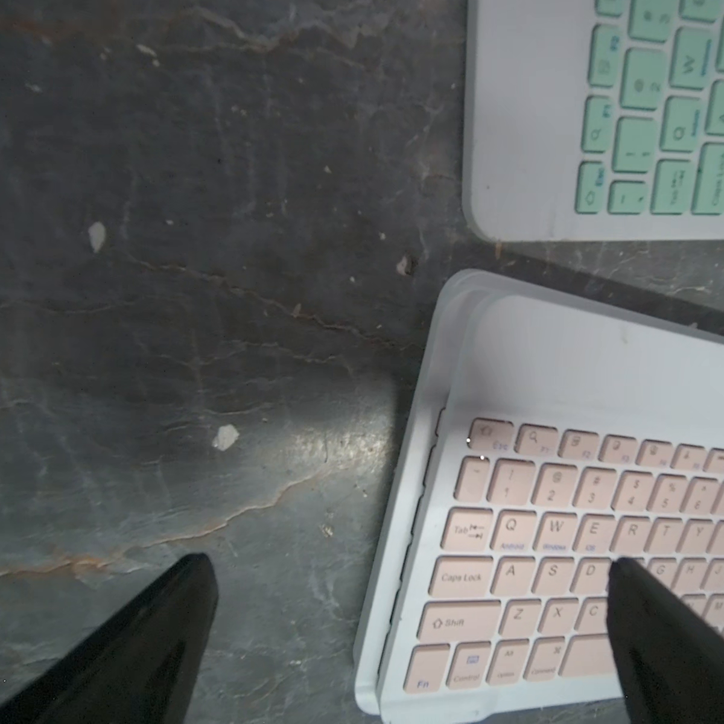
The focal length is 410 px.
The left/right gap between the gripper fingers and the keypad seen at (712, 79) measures 3.8 inches right.
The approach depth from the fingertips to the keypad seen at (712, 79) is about 3.5 inches.
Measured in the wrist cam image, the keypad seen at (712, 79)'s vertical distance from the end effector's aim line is 4.0 inches up.
